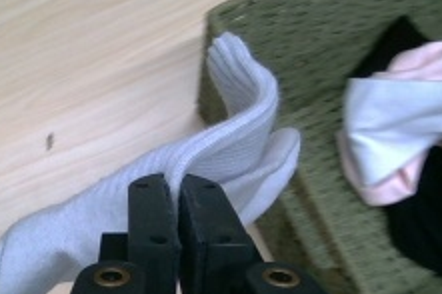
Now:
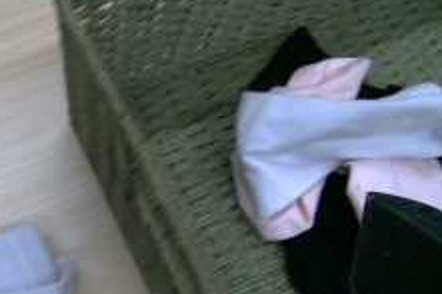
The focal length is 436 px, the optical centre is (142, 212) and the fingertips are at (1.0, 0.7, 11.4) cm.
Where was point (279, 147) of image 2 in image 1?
[383, 125]
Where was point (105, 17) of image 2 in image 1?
[239, 25]
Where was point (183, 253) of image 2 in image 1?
[312, 207]
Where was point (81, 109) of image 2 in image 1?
[212, 99]
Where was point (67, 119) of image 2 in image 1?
[194, 107]
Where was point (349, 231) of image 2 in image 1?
out of view
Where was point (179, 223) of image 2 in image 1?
[309, 183]
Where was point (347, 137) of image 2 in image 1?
out of view
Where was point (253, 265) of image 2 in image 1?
[357, 226]
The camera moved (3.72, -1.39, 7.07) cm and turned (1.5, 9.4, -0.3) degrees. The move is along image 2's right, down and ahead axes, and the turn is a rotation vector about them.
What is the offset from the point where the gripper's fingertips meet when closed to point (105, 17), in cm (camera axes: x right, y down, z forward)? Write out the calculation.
Match in image 1: (239, 25)
Lens distortion: small
Corrected for the turn = (239, 25) rotated by (-1.5, -9.4, 0.3) degrees = (166, 43)
Disparity in x = 166 − 105 = 61 px
Pixels from centre = 166 − 142 = 24 px
Depth = (focal length × move right − pixels from centre × move ahead) ÷ disparity = (436 × 3.72 − 24 × 7.07) ÷ 61 = (1621.92 − 169.68) ÷ 61 = 1452.24 ÷ 61 = 23.8 cm
Right of the camera = (x − centre x) × depth ÷ focal length = (105 − 142) × 23.8 ÷ 436 = -2.0 cm
Down from the camera = (y − centre y) × depth ÷ focal length = (17 − 212) × 23.8 ÷ 436 = -10.6 cm
From the fingertips = (right, down, depth) − fingertips = (-2.0, -10.6, 23.8) − (1.0, 0.7, 11.4) = (-3.0, -11.3, 12.4) cm
If I closed now, would that point be between the fingertips? no
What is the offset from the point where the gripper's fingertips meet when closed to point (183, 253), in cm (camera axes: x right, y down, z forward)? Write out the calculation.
Match in image 1: (312, 207)
Lens distortion: small
Corrected for the turn = (312, 207) rotated by (-1.5, -9.4, 0.3) degrees = (234, 219)
Disparity in x = 234 − 183 = 51 px
Pixels from centre = 234 − 142 = 92 px
Depth = (focal length × move right − pixels from centre × move ahead) ÷ disparity = (436 × 3.72 − 92 × 7.07) ÷ 51 = (1621.92 − 650.44) ÷ 51 = 971.48 ÷ 51 = 19.0 cm
Right of the camera = (x − centre x) × depth ÷ focal length = (183 − 142) × 19.0 ÷ 436 = 1.8 cm
Down from the camera = (y − centre y) × depth ÷ focal length = (253 − 212) × 19.0 ÷ 436 = 1.8 cm
From the fingertips = (right, down, depth) − fingertips = (1.8, 1.8, 19.0) − (1.0, 0.7, 11.4) = (0.8, 1.1, 7.6) cm
If I closed now, would that point be between the fingertips? no
